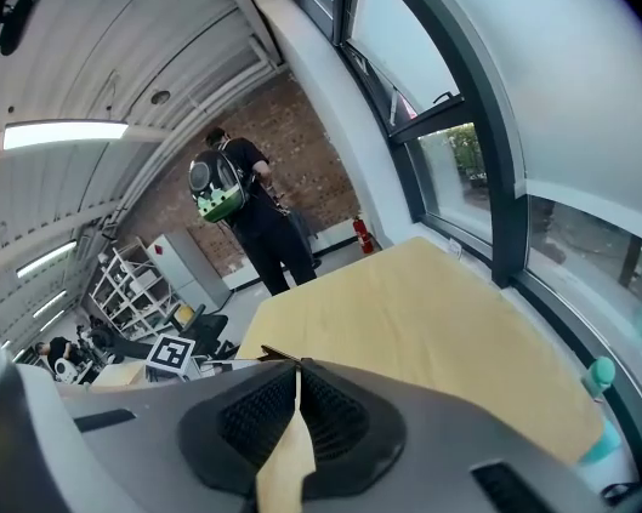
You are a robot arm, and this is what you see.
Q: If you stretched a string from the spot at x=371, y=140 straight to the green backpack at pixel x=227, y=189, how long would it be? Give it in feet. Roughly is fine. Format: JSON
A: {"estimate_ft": 3}
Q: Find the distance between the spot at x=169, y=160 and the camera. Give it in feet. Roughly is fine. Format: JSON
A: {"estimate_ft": 7}
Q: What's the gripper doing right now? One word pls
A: Holding
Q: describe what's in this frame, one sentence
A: A gripper holds a light wooden-looking piece in front of a pale wood tabletop beside large windows, while a person in dark clothes wearing a backpack stands near a brick wall in a workshop-like room.
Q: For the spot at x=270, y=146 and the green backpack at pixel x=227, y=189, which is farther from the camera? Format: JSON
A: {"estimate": "spot at x=270, y=146"}
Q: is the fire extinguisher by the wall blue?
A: No, it's red.
